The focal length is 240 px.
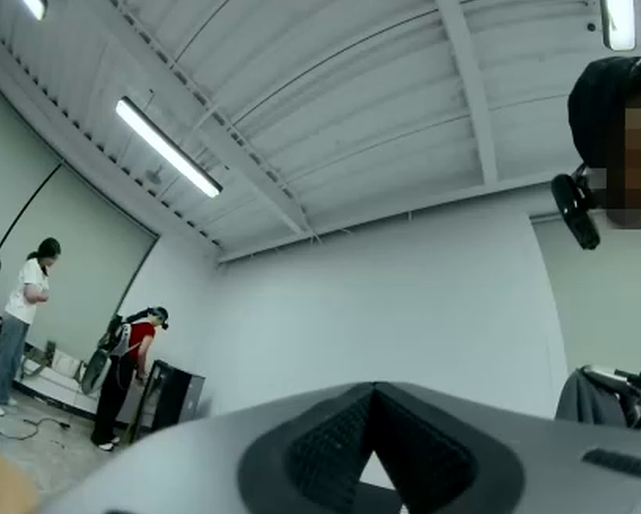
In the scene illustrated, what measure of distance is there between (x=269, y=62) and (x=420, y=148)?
3.856ft

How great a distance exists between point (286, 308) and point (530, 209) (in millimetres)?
2176

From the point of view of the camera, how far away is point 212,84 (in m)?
1.48

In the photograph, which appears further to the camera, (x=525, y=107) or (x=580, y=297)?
(x=525, y=107)

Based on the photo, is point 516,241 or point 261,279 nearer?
point 516,241

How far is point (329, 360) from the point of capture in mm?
1602

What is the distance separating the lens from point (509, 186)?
1319 mm

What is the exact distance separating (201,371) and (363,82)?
304.3cm

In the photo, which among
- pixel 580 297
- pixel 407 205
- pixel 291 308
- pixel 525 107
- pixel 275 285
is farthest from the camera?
pixel 275 285

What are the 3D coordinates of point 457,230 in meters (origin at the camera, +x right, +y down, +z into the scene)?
(1.009, -0.209, 1.560)

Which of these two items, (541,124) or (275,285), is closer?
(541,124)

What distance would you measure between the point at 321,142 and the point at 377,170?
491 mm

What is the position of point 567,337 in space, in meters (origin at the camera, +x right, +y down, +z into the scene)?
(1.345, 0.446, 0.831)

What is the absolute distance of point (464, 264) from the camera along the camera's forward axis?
1.39 metres

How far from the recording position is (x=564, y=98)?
2.727 ft

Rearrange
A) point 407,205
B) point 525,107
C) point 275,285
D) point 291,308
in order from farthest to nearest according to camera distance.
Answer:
point 275,285 > point 291,308 > point 407,205 > point 525,107

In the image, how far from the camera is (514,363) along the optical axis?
2.946ft

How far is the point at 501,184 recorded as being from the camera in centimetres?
133.2

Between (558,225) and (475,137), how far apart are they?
0.89 metres

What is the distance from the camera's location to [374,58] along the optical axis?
113.9 centimetres

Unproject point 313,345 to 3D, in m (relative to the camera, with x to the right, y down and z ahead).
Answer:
(-0.067, 0.672, 1.762)

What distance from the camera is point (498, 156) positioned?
4.414ft

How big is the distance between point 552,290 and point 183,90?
2.87m
